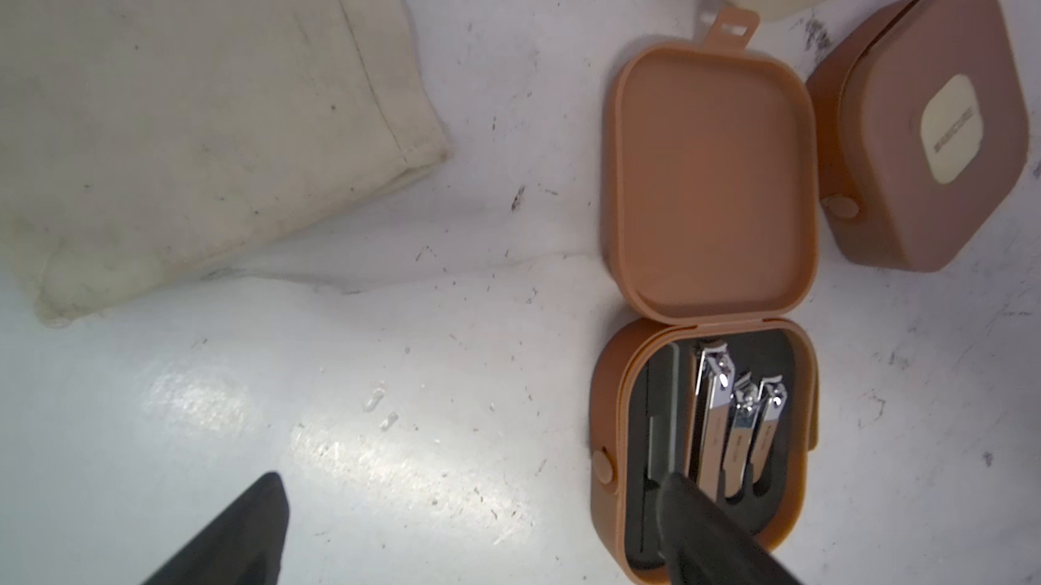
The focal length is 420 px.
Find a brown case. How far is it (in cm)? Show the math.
Position in the image: (916, 89)
Opposite edges: (887, 6), (949, 262)
Size in pixels = √((949 - 887)² + (262 - 6)²) = 263 px
Actual size ≈ 11.7 cm
Distance from the camera = focal length · actual size / size in pixels = 420 · 11.7 / 263 = 18.7 cm
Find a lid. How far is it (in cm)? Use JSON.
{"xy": [711, 130], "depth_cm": 18.2}
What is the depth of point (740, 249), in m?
0.189
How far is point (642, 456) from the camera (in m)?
0.177
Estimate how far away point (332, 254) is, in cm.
14.4
